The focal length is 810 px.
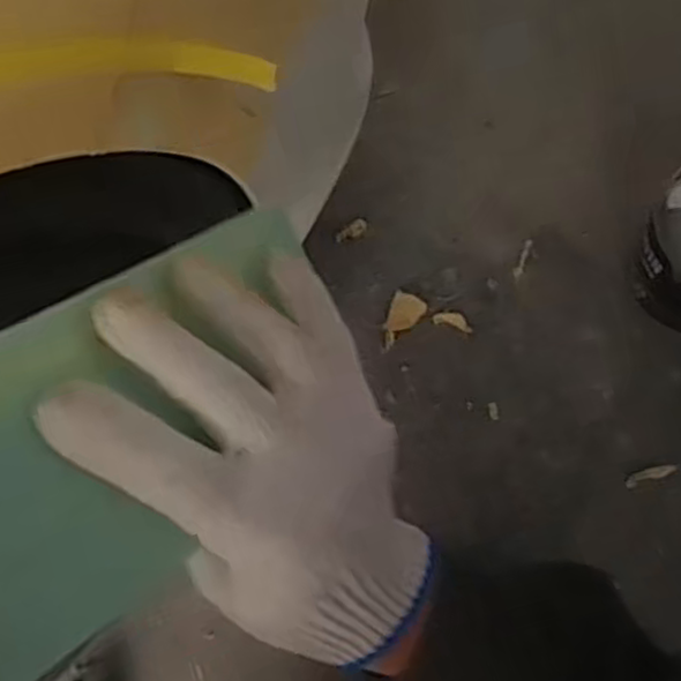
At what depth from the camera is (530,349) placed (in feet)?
2.961

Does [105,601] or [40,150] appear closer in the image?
[105,601]

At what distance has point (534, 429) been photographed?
0.871 m

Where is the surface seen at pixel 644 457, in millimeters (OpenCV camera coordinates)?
(329, 124, 874)

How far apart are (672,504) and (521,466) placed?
0.166m

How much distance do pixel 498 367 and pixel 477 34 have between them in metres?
0.411

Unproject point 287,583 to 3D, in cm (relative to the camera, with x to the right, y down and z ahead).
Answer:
(-1.8, 8.5, 30.0)

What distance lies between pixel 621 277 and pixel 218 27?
612 millimetres

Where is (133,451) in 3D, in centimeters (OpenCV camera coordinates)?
(-6.8, 3.6, 27.6)

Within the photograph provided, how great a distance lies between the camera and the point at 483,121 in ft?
3.243

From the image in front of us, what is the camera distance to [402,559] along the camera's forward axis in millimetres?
349

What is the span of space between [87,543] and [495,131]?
0.822 m

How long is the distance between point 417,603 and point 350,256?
0.640 meters

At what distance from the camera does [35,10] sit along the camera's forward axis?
354 millimetres

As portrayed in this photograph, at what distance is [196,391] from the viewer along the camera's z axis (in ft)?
0.948

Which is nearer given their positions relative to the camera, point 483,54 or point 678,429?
point 678,429

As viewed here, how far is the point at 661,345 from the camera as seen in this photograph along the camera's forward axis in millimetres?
882

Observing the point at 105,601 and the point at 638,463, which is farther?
the point at 638,463

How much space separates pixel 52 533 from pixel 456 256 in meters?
0.716

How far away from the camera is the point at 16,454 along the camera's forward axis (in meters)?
0.272

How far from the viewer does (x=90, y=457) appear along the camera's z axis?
0.897 ft

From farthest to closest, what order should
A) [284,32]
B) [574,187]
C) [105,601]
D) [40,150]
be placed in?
[574,187], [284,32], [40,150], [105,601]

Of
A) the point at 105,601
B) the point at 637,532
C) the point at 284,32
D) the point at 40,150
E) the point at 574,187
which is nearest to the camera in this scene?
the point at 105,601
